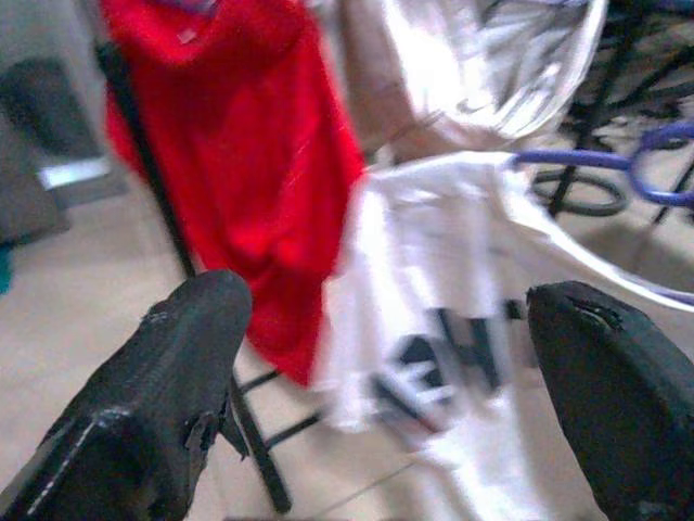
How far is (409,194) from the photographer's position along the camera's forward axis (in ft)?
1.055

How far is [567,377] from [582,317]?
1.3 centimetres

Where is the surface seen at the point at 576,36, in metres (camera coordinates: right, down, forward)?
(0.291, -0.289, 0.561)

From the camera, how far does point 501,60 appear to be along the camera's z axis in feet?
2.047

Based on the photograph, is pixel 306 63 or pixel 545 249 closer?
pixel 545 249

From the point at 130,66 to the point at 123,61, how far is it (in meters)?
0.012

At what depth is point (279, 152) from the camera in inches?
19.71

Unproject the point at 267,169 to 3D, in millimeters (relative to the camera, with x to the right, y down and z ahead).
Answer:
(-96, -108, 518)

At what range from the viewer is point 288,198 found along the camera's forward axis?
0.527 m

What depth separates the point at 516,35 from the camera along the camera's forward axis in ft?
1.988

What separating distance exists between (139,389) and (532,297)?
0.266 feet

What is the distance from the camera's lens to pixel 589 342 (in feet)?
0.251

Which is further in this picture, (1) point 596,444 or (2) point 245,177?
(2) point 245,177

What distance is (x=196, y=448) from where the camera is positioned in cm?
7.3

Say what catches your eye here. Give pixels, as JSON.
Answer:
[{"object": "shirt", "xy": [445, 325]}]

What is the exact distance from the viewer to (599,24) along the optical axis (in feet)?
1.770

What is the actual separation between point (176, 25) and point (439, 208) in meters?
0.334

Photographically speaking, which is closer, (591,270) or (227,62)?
(591,270)
